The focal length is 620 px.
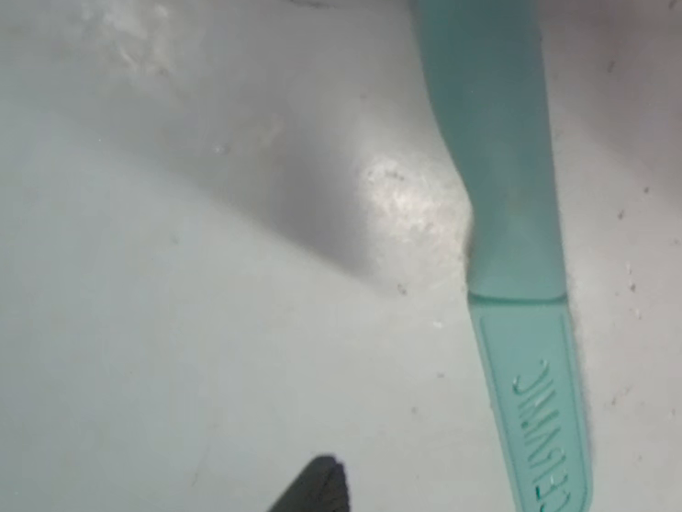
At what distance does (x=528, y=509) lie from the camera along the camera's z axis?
0.161 metres

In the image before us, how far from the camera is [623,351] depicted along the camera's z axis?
0.131 m

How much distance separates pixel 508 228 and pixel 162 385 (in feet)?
0.243

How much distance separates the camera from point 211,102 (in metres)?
0.108

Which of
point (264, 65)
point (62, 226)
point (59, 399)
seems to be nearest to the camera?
point (264, 65)

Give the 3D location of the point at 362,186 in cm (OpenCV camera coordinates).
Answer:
(0.4, -1.2, 11.4)

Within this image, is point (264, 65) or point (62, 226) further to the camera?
point (62, 226)

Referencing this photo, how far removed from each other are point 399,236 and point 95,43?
0.182ft

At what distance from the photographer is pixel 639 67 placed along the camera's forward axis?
0.311 ft

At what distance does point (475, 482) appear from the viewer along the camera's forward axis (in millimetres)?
157

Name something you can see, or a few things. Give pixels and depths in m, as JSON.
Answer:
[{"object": "loose teal knife", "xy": [498, 132], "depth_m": 0.104}]

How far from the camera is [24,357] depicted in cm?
14.1

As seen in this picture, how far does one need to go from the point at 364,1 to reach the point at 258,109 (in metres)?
0.025

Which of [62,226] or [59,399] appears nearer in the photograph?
[62,226]

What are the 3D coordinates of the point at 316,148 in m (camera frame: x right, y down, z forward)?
(-0.004, -0.017, 0.111)

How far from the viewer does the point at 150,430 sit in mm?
151

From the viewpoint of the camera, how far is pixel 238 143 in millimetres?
112

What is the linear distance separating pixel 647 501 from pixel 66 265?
0.466ft
